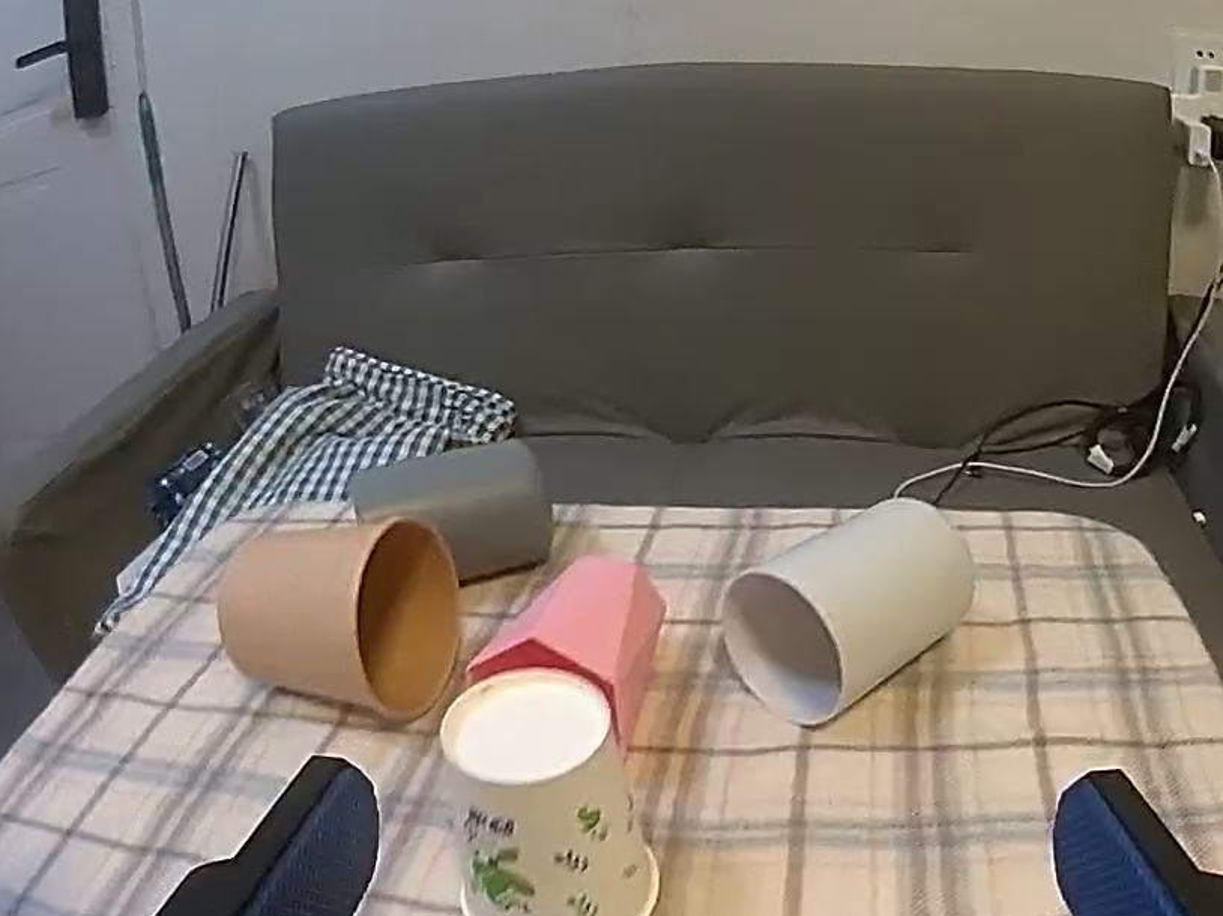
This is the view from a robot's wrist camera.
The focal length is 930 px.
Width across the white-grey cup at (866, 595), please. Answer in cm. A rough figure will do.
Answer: 6 cm
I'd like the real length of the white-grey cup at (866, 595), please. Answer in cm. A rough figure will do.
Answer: 11 cm
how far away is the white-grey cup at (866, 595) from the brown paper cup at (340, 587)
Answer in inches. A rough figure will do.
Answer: 8 in
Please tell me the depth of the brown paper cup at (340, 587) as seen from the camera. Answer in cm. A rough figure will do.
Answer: 35 cm
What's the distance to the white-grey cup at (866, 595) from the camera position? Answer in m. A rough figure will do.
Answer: 0.37 m
